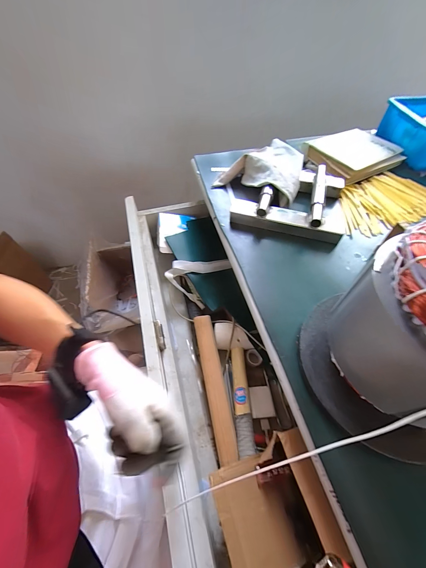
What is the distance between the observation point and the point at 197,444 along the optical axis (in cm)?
39.7

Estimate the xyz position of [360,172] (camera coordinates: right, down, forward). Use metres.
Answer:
(0.316, -0.238, 0.517)

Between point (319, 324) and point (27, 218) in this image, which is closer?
point (319, 324)

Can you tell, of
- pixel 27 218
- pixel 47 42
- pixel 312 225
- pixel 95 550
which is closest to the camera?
pixel 95 550

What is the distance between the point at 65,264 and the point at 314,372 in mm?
1275

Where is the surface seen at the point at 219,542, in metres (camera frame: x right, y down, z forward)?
(0.009, 0.353, 0.331)

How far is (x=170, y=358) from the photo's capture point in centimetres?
39.7

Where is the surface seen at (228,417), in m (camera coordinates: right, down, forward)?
(0.025, 0.219, 0.396)

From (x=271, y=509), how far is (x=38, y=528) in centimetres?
26.9

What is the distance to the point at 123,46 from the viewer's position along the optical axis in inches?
22.80

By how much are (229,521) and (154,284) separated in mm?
367

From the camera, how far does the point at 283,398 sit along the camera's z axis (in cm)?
44.2

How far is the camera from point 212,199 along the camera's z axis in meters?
0.508

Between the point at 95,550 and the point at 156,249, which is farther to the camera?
the point at 156,249

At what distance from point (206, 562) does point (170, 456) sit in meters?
0.134

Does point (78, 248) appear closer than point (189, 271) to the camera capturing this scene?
No

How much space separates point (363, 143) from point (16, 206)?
1245 millimetres

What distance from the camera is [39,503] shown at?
218 mm

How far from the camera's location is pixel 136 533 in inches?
12.41

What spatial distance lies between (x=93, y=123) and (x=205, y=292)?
3.106 ft

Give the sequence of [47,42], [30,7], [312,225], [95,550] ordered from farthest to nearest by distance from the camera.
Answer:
1. [47,42]
2. [30,7]
3. [312,225]
4. [95,550]

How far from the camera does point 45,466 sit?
0.238 m

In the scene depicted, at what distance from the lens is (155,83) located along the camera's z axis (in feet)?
2.766
